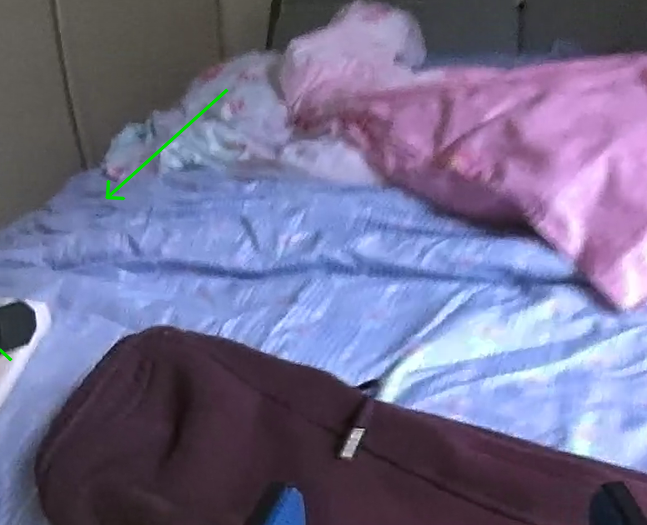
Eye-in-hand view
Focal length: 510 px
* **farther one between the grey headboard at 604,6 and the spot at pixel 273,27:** spot at pixel 273,27
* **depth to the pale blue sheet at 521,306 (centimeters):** 43.1
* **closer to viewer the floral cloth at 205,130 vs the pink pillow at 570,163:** pink pillow
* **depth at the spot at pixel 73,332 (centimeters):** 53.1
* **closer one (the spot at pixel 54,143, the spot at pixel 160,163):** spot at pixel 160,163
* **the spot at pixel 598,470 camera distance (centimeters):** 26.3
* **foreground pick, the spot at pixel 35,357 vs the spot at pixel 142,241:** spot at pixel 35,357
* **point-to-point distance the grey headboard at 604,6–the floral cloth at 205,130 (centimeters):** 130.8
